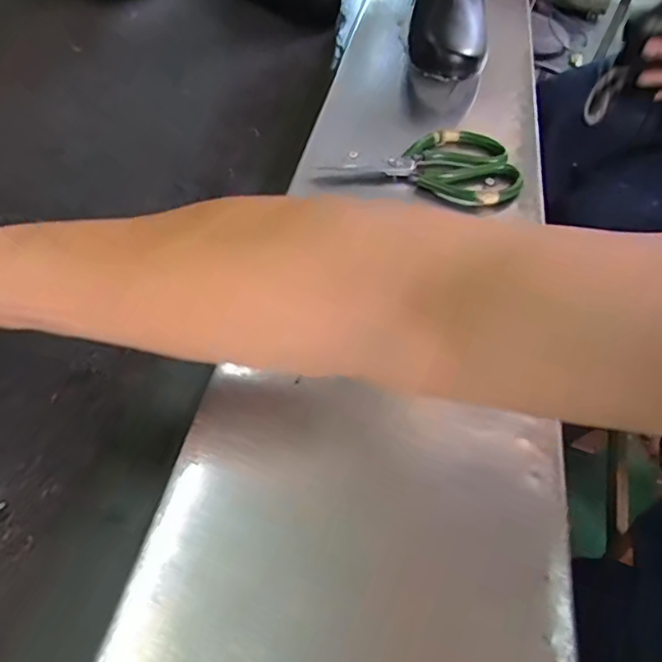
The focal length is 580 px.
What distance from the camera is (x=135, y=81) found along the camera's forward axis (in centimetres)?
61.6

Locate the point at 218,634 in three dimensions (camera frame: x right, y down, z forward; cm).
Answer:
(-5.3, 14.5, 28.8)

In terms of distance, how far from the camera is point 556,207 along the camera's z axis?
79.6cm

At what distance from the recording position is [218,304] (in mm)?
297

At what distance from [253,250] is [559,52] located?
1960 mm

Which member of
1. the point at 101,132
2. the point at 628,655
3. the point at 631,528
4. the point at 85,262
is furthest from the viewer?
the point at 101,132

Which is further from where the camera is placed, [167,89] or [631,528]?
[167,89]

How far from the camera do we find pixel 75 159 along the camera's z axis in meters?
0.540

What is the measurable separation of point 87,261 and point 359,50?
47.2cm

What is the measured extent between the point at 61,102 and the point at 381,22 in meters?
0.378

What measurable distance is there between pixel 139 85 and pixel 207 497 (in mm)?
477

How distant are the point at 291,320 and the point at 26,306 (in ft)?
0.465

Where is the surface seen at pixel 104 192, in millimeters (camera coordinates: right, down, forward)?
(-201, -125, 524)

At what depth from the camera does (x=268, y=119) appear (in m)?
0.581

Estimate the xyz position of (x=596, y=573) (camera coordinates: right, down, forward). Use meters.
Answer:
(0.230, 0.208, 0.494)

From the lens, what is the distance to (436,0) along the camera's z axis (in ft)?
1.928

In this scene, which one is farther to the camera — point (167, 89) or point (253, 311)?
point (167, 89)

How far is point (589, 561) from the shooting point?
499 millimetres

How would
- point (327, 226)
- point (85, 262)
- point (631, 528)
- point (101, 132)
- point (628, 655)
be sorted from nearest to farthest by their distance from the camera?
1. point (327, 226)
2. point (85, 262)
3. point (628, 655)
4. point (631, 528)
5. point (101, 132)

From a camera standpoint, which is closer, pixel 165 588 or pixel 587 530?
pixel 165 588

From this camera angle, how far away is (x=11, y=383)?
15.88 inches

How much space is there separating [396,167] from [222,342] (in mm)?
277

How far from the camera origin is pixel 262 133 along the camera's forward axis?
1.888 ft
